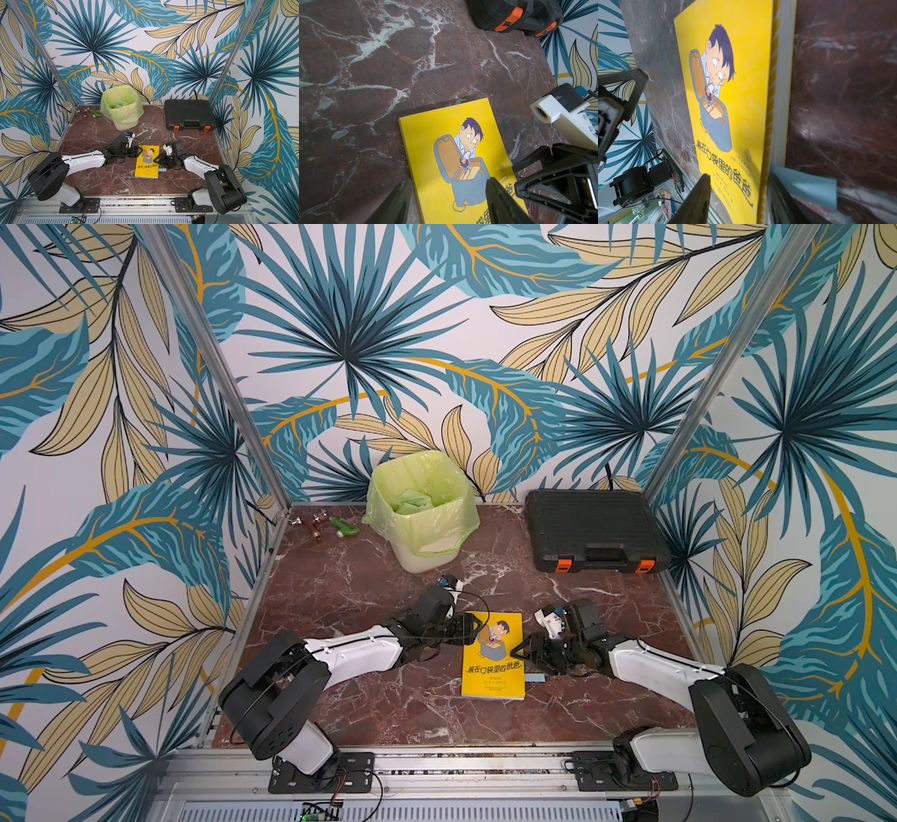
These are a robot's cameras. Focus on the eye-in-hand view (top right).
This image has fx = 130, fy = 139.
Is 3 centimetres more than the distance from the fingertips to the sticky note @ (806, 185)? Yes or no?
No
